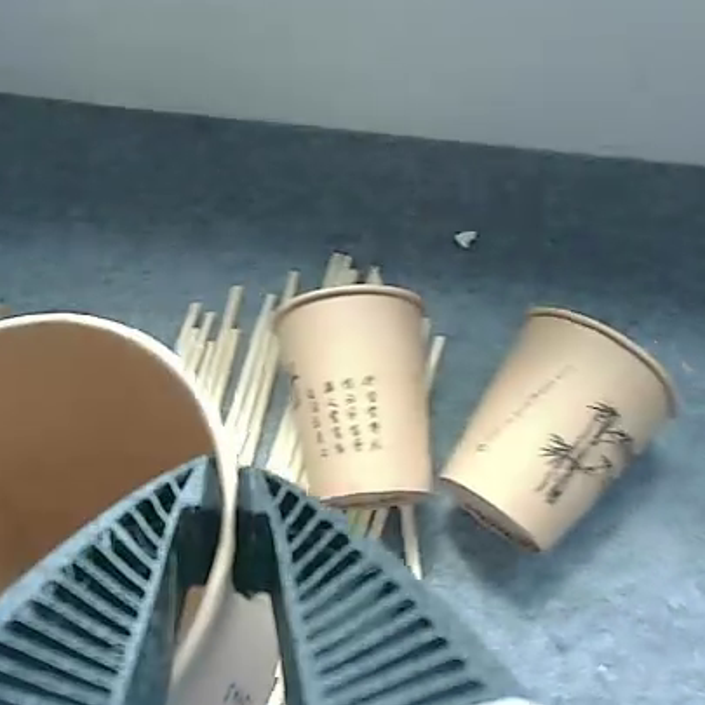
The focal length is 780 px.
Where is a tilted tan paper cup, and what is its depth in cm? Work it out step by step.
Pixel: (561, 427)
Endpoints: (484, 391), (624, 469)
Size in pixels = √((624 − 484)² + (469 − 391)²) = 160 px
Physical size ≈ 6.4 cm
Distance from the camera = focal length × physical size / size in pixels = 780 × 6.4 / 160 = 31.2 cm
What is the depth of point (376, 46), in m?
0.445
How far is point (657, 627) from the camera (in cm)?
32.7
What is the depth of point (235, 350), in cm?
41.4
